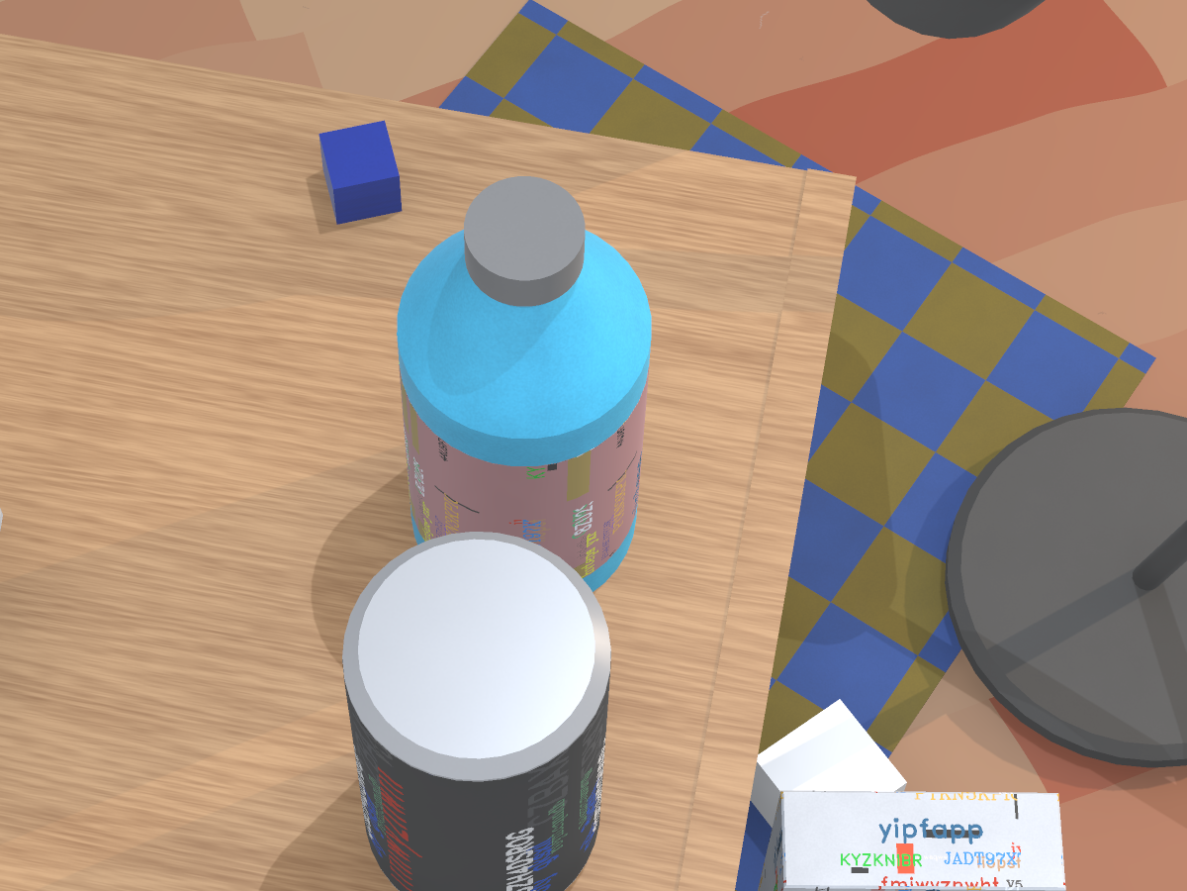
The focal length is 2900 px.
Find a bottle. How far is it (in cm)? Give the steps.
Position in the image: (526, 380)
Edge pixels: (399, 370), (646, 391)
Size in the image = √((646 - 399)² + (391 - 370)²) = 248 px
True size ≈ 6.5 cm
Distance from the camera = focal length × true size / size in the image = 2900 × 6.5 / 248 = 76.0 cm
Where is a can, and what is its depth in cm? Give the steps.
Position in the image: (479, 715)
Edge pixels: (348, 711), (606, 711)
Size in the image = 606 - 348 = 258 px
True size ≈ 6.3 cm
Distance from the camera = focal length × true size / size in the image = 2900 × 6.3 / 258 = 70.8 cm
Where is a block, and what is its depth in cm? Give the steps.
Position in the image: (360, 172)
Edge pixels: (351, 126), (370, 217)
Size in the image = √((370 - 351)² + (217 - 126)²) = 93 px
True size ≈ 2.8 cm
Distance from the camera = focal length × true size / size in the image = 2900 × 2.8 / 93 = 87.3 cm
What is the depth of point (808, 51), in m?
1.341
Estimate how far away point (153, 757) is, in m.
0.823
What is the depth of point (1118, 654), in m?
1.188
